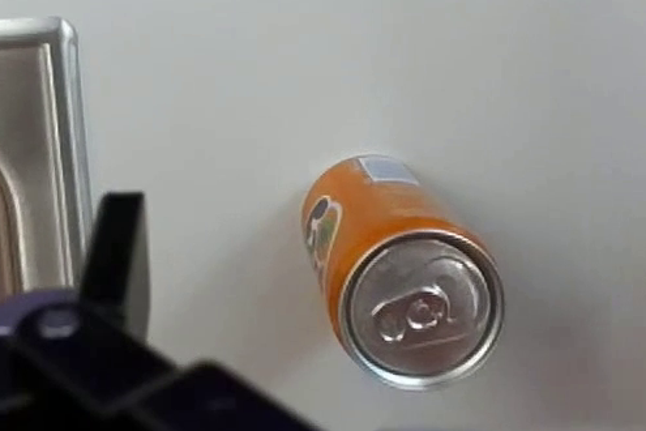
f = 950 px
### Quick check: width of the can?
Approx. 0.053 m

